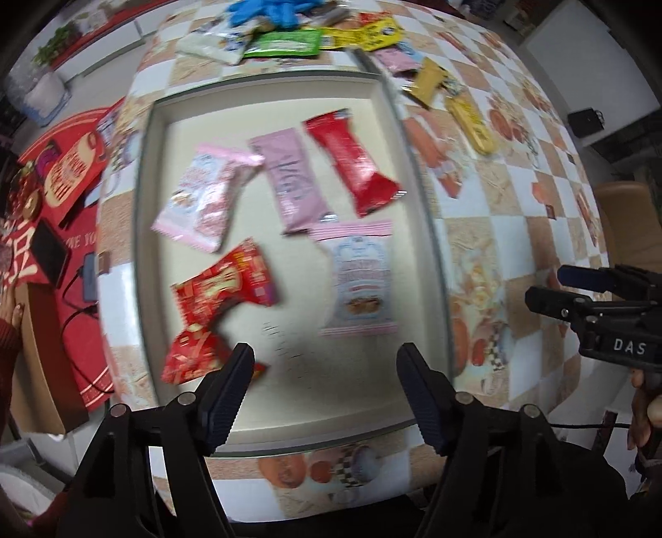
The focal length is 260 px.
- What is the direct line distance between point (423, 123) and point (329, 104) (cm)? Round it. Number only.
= 10
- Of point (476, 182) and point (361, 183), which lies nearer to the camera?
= point (361, 183)
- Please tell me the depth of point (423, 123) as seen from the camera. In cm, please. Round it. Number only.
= 21
